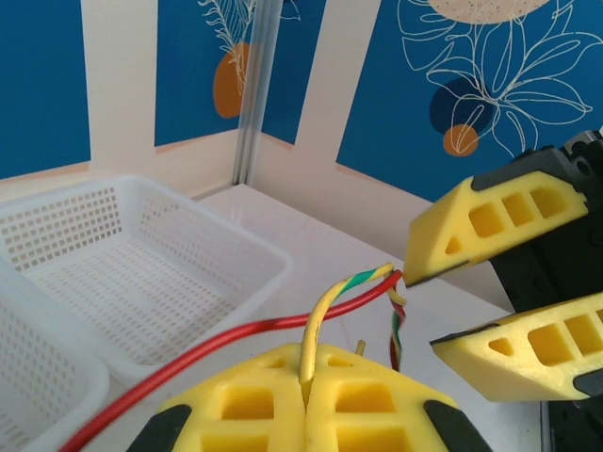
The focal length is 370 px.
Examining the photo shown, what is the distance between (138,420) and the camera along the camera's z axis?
383mm

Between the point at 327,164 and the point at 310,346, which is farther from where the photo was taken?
the point at 327,164

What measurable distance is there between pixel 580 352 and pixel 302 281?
54.5 cm

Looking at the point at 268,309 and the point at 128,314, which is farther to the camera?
the point at 268,309

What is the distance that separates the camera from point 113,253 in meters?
0.58

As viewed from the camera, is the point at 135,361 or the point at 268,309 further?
the point at 268,309

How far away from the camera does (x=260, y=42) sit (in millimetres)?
797

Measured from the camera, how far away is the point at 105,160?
606 millimetres

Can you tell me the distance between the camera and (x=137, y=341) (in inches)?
17.94

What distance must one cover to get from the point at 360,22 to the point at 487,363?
0.74 meters

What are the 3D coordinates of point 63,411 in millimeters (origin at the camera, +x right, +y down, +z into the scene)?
(-217, 169, 334)

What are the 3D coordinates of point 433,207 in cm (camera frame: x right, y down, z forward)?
(4.8, -0.7, 13.6)

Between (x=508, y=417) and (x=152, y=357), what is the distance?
469 millimetres

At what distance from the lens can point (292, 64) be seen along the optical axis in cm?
80.2

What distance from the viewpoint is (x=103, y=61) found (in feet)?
1.75

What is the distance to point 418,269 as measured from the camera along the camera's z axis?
0.393 feet

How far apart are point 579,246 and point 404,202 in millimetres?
647
